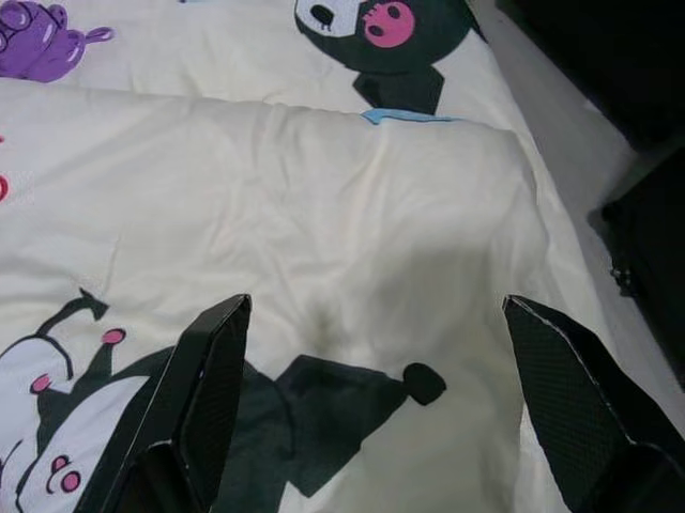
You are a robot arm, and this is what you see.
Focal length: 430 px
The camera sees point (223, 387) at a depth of 85 mm.
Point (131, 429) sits 69 mm from the camera.
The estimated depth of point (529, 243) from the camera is 216 mm.
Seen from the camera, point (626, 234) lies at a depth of 822 mm.
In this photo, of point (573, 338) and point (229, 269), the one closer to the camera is point (573, 338).
